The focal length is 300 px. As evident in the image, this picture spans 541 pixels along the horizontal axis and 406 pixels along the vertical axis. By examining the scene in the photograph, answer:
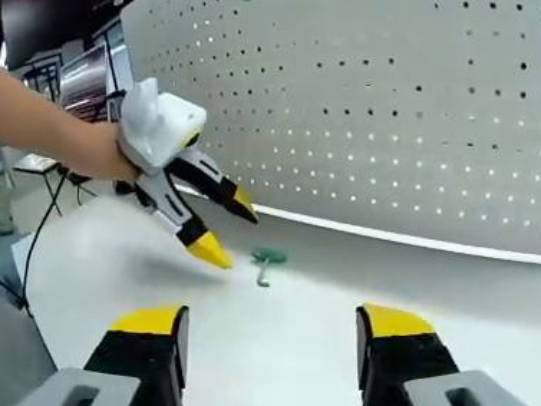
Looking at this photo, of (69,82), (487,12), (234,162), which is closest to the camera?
(487,12)

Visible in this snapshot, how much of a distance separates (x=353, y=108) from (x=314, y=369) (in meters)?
0.250

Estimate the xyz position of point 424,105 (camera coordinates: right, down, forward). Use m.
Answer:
(0.145, -0.088, 0.249)

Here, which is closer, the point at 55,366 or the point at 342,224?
the point at 55,366

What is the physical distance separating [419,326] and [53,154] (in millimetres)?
332

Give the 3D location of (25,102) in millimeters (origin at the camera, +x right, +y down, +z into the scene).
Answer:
(-245, -91, 217)

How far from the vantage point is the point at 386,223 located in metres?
0.339

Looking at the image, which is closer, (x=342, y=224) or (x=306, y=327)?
(x=306, y=327)

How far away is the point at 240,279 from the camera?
1.095 ft

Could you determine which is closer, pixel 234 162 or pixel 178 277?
pixel 178 277

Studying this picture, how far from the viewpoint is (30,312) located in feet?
0.983

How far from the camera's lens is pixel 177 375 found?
8.1cm

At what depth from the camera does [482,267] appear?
266 mm

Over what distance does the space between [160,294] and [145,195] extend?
0.121m

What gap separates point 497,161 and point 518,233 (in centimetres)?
8.8

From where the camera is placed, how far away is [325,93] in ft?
0.998

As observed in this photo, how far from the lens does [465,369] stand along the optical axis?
17.9cm

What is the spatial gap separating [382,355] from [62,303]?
1.299ft

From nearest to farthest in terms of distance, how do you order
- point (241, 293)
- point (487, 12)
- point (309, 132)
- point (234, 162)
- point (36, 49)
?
point (487, 12), point (241, 293), point (309, 132), point (234, 162), point (36, 49)

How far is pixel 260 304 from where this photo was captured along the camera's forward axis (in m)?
0.296

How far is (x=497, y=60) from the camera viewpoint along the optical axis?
0.607ft

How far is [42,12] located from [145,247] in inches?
30.65

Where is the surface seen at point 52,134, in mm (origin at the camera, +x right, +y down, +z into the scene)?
(-220, -62, 242)
